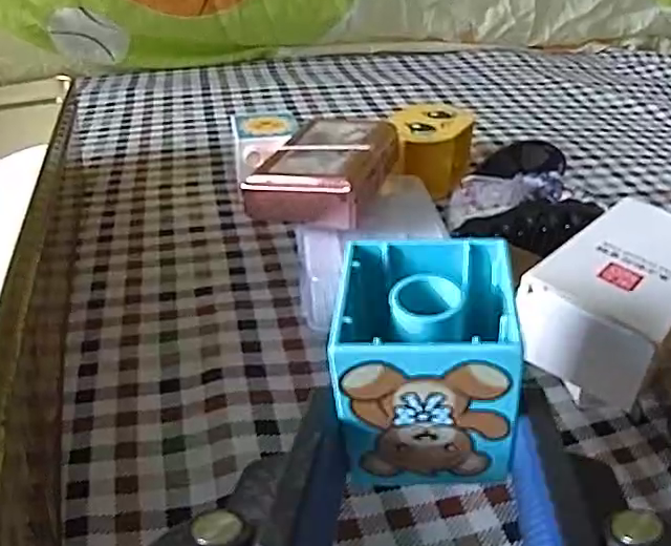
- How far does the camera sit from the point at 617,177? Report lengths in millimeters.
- 344 mm
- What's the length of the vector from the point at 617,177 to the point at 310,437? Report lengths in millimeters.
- 303 mm
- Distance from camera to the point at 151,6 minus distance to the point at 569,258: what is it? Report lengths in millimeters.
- 255 mm
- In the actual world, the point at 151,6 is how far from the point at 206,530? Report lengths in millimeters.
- 443 mm
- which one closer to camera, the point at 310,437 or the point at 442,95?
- The point at 310,437
